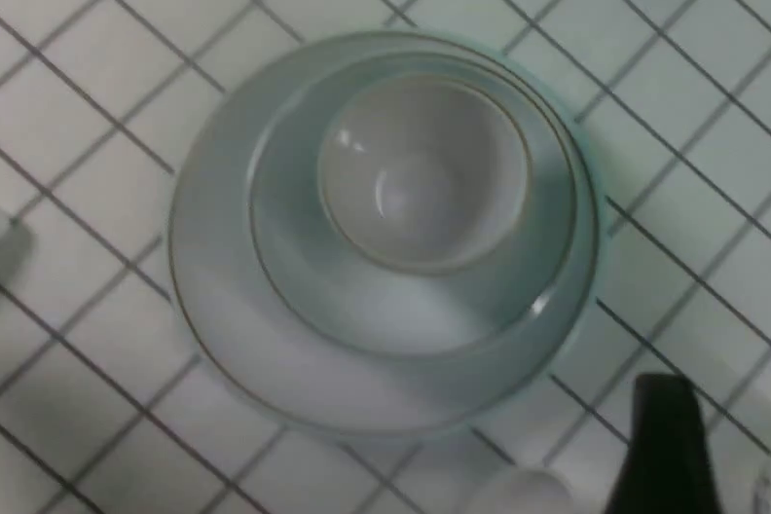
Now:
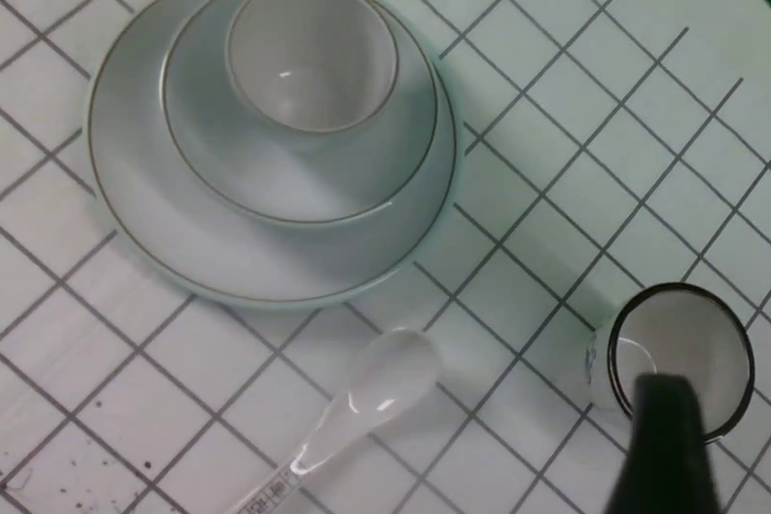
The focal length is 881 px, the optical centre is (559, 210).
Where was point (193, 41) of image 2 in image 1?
[284, 141]
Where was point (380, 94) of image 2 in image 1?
[506, 213]
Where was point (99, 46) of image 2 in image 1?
[184, 135]
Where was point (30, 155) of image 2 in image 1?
[109, 266]
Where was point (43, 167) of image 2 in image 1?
[123, 280]
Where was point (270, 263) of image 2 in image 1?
[382, 391]
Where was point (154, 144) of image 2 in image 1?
[248, 252]
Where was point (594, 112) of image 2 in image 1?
[768, 174]
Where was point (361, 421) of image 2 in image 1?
out of view
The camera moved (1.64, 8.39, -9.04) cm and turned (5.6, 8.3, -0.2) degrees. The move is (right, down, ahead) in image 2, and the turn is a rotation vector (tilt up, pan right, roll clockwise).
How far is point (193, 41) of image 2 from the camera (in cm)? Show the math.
In image 1: (284, 141)
Lens distortion: small
With the camera's turn undone = (284, 141) rotated by (-5.6, -8.3, 0.2) degrees = (137, 225)
Disparity in y = 225 - 41 = 184 px
Pixels from centre = 225 - 210 = 15 px
Depth = (focal length · move down - pixels from centre · move ahead) / disparity = (881 · 8.39 - 15 · (-9.04)) / 184 = (7391.59 - (-135.6)) / 184 = 7527.19 / 184 = 40.9 cm
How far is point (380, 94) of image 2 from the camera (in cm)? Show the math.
In image 1: (506, 213)
Lens distortion: small
With the camera's turn undone = (506, 213) rotated by (-5.6, -8.3, 0.2) degrees = (375, 300)
Disparity in y = 300 - 94 = 206 px
Pixels from centre = 300 - 210 = 90 px
Depth = (focal length · move down - pixels from centre · move ahead) / disparity = (881 · 8.39 - 90 · (-9.04)) / 206 = (7391.59 - (-813.6)) / 206 = 8205.19 / 206 = 39.8 cm
